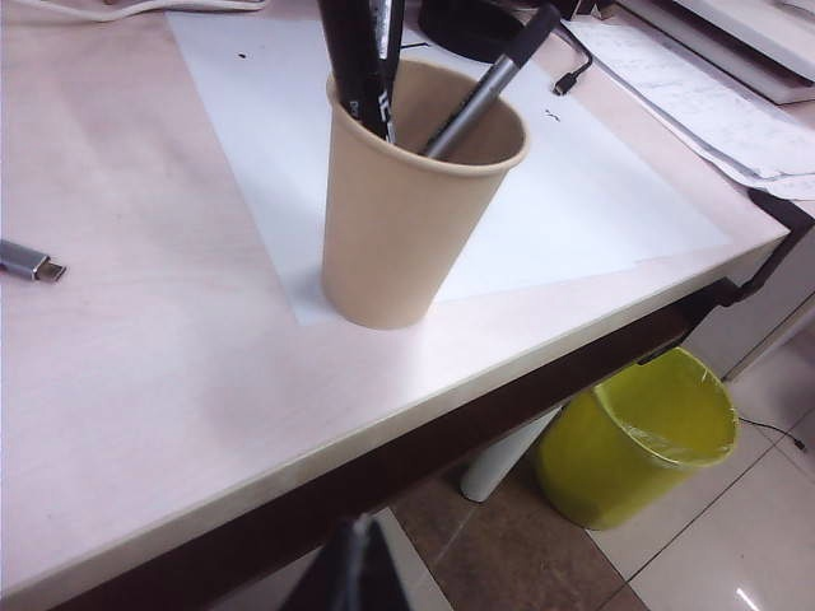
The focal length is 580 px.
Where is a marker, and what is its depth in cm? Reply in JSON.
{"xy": [352, 77], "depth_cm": 17.0}
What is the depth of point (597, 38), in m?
0.630
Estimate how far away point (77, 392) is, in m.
0.195
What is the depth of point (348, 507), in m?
0.230
